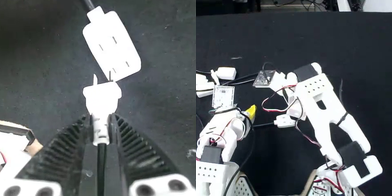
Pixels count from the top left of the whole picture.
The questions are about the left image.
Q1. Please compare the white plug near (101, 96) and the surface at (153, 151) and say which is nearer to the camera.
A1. The surface at (153, 151)

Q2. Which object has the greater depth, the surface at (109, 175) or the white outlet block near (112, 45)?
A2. The surface at (109, 175)

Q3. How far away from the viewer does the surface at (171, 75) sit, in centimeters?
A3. ~18 centimeters

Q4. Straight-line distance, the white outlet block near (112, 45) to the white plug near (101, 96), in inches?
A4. ~2 inches

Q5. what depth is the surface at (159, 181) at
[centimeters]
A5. ~8 centimeters

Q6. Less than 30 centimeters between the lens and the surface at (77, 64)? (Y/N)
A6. Y

